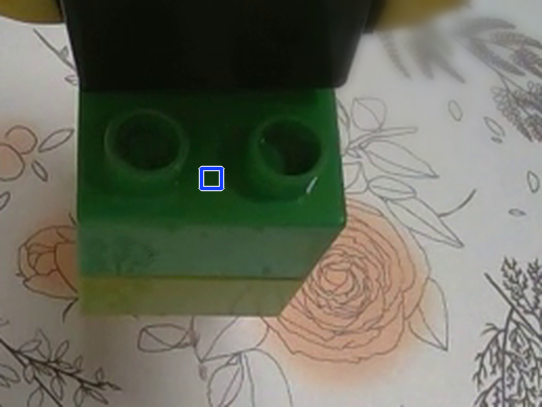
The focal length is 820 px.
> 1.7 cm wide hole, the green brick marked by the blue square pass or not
No
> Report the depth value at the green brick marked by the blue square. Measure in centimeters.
9.5 cm
